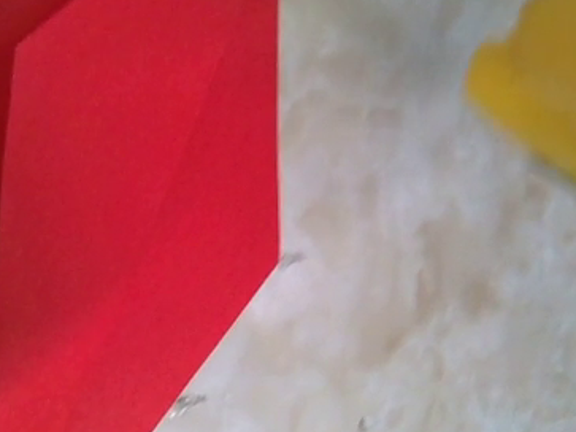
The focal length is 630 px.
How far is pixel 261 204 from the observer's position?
186 mm

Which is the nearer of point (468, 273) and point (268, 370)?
point (268, 370)

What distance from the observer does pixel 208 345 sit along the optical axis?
0.561 ft

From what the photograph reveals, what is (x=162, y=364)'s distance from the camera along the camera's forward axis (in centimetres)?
16.0

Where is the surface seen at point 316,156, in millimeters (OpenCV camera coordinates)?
(8, -19, 204)

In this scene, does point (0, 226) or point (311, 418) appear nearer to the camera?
point (0, 226)

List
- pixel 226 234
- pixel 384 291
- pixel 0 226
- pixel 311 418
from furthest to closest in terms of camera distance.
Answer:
pixel 384 291, pixel 311 418, pixel 226 234, pixel 0 226

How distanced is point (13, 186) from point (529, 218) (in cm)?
24.7

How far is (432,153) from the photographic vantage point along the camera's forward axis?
252 mm

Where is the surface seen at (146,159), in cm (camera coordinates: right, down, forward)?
(-3.6, -1.4, 15.7)

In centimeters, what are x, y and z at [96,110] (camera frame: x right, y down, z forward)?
(-4.6, -2.5, 14.7)

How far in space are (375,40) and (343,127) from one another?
0.036 m

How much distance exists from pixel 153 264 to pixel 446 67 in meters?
0.157

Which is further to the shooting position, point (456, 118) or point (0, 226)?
point (456, 118)

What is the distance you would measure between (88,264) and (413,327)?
139 millimetres

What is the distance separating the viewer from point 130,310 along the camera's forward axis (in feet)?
0.501

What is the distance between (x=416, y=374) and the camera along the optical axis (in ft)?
0.796

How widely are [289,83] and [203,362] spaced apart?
0.289ft

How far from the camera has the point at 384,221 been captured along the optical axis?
230 millimetres

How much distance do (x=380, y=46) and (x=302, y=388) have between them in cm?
12.1

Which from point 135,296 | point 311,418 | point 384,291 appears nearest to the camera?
point 135,296

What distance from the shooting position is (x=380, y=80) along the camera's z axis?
22.9 centimetres

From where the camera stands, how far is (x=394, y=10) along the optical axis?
23.6cm
